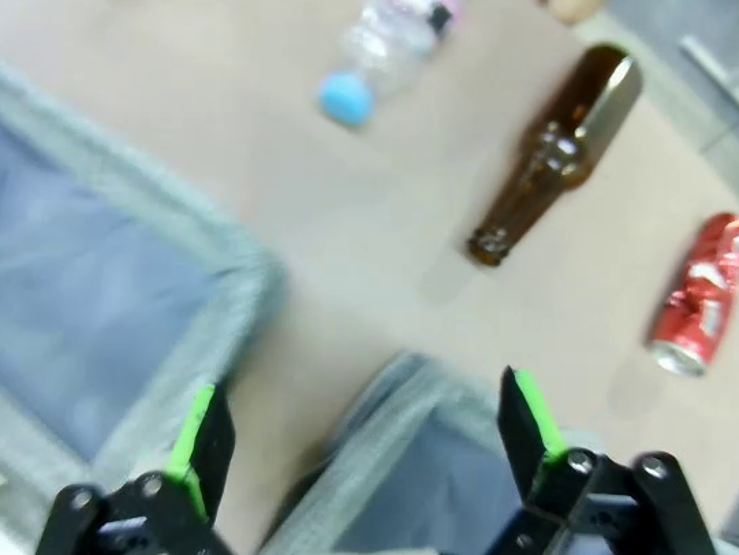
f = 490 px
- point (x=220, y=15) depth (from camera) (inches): 12
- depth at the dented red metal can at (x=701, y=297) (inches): 12
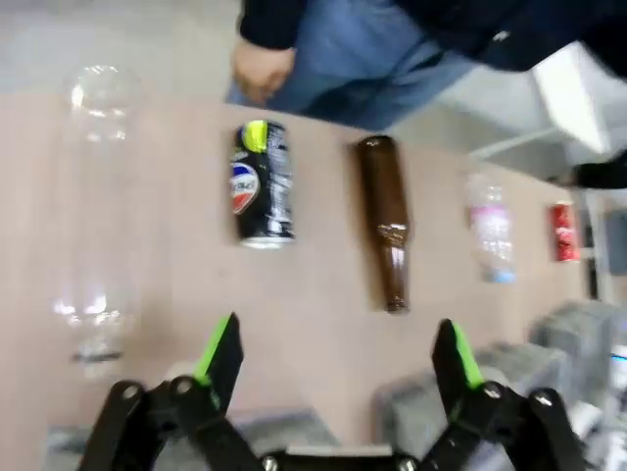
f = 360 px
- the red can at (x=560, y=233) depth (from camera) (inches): 24
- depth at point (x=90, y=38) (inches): 42
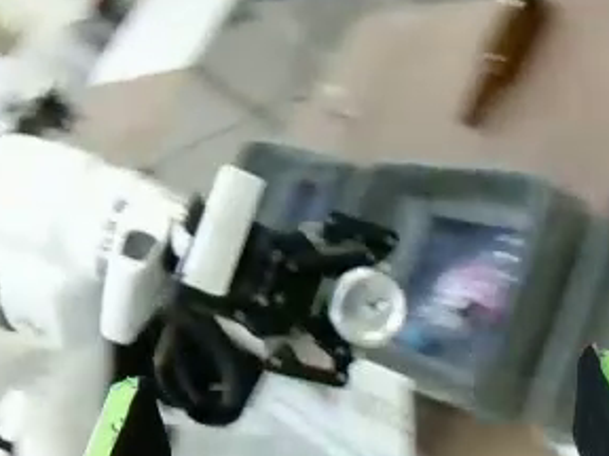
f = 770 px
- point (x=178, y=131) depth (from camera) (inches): 88
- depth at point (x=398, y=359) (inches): 33
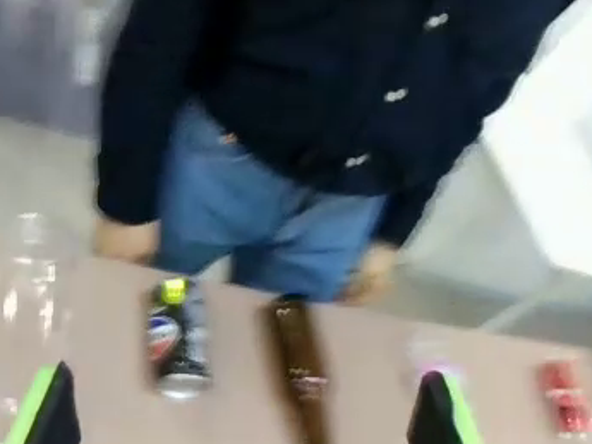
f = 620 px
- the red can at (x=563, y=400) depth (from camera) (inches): 35
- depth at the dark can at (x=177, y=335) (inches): 23
